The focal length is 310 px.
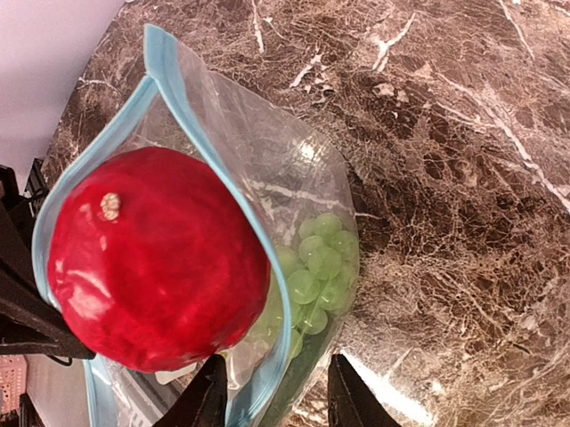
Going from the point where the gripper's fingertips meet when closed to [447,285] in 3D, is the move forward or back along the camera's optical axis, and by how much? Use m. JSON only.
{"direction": "forward", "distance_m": 0.087}

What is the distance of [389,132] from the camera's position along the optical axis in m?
0.207

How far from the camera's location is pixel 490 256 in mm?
169

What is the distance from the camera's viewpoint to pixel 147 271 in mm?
70

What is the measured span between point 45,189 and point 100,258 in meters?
0.519

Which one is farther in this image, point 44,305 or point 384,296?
point 384,296

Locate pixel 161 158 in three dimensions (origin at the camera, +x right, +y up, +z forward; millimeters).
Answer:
(-33, 16, 82)

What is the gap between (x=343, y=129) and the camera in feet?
0.728

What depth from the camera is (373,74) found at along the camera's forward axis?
215 millimetres

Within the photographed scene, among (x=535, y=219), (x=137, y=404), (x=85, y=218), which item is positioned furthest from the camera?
(x=137, y=404)

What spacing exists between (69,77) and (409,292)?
0.598m

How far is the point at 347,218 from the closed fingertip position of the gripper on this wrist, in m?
0.139

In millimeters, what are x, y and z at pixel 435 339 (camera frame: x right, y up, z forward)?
(110, -86, 179)

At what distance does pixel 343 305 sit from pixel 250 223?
13.5cm

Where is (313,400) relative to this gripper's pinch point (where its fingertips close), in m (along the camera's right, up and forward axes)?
(0.028, -0.097, 0.117)

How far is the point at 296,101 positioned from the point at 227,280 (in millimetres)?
197

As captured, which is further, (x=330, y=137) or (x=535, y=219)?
(x=330, y=137)

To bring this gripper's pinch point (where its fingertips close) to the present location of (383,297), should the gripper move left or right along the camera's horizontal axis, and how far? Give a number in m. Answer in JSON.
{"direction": "right", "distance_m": 0.074}

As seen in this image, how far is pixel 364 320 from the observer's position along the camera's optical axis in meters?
0.202

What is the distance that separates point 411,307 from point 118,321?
18.3cm

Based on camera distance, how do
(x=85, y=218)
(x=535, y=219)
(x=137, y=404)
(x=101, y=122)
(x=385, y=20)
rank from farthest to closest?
(x=101, y=122) > (x=137, y=404) > (x=385, y=20) > (x=535, y=219) > (x=85, y=218)

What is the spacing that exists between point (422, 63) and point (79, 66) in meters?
0.538

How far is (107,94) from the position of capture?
1.218ft

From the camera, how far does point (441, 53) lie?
0.629 ft

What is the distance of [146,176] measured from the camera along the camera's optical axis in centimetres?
7.6

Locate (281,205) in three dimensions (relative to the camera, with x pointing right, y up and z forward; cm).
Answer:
(0.4, 0.7, 23.7)

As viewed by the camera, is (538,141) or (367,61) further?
(367,61)
